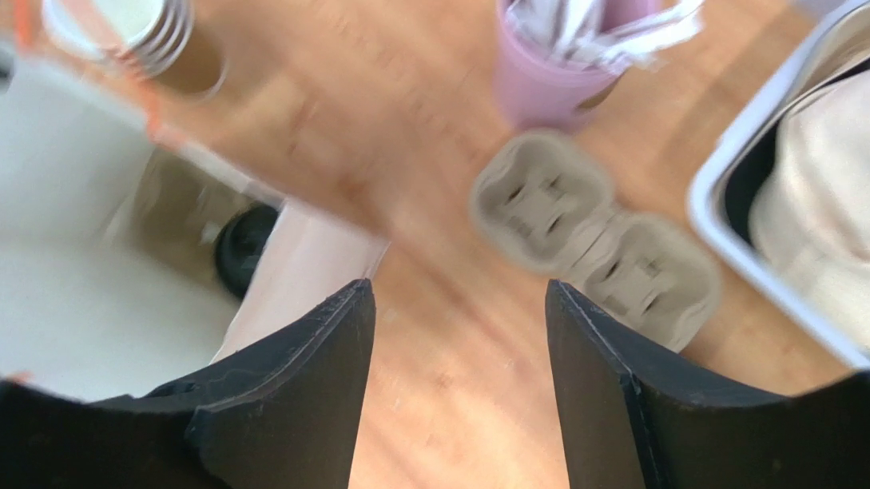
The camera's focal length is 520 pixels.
The remaining forward travel before the fingers are even with the pink cup is 24 cm.
The forward distance from the fingertips along the gripper's pointing direction to the cream hat at (866, 204) is 14 cm.
The arm's lateral step to align the jaws with the cream hat at (866, 204) is 25 cm to the right.
In the photo, the pink cup is found to the right of the gripper.
